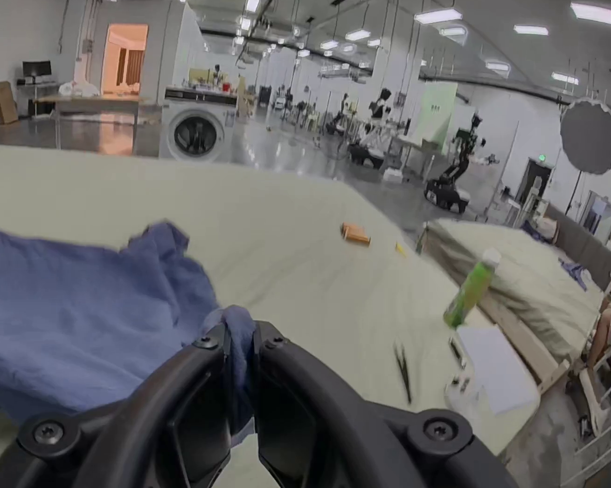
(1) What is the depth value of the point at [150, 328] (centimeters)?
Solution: 32.5 cm.
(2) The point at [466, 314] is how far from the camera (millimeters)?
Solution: 513 mm.
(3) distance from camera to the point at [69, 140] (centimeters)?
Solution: 242.7 cm.
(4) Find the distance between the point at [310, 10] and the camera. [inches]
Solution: 249.7 in.
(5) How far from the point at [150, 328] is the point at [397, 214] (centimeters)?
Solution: 295.4 cm.
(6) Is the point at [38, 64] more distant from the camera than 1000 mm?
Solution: Yes.
